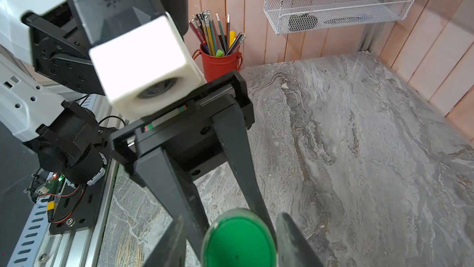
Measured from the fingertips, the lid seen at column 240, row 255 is 1 cm away.
